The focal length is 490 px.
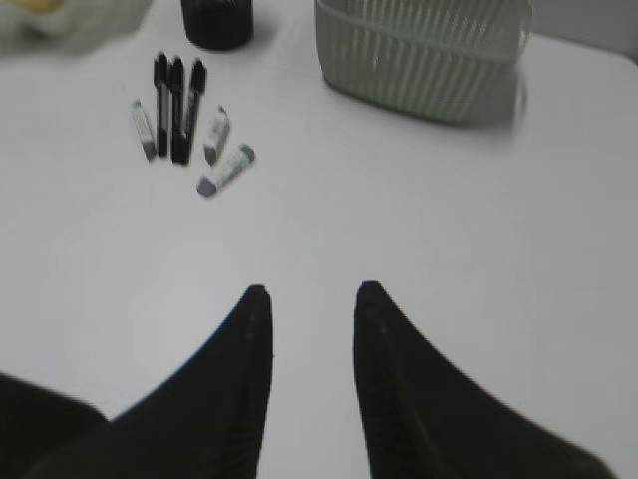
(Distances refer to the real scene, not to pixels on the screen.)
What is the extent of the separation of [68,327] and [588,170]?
1.561ft

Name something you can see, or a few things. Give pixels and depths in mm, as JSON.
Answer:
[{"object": "basket", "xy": [423, 51], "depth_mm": 438}, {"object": "pens", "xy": [176, 105], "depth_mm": 472}]

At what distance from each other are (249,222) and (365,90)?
0.622 ft

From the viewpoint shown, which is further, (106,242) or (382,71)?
(382,71)

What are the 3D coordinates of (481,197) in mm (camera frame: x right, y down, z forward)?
(148, -22, 450)

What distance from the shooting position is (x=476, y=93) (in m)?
0.459

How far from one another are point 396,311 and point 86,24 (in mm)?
557

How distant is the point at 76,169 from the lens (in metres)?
0.427

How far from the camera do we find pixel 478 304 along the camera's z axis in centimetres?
38.6

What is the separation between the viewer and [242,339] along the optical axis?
3.54 inches

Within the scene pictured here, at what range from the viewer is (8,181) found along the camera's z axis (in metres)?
0.414

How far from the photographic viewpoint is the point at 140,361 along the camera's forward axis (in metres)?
0.340

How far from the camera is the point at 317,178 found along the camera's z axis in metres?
0.447

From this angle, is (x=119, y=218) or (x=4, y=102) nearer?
(x=119, y=218)

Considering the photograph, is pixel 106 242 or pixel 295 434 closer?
pixel 295 434

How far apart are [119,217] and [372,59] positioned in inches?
10.53

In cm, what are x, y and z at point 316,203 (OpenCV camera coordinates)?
(-0.4, -1.6, 43.0)

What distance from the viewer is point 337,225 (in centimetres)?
41.8
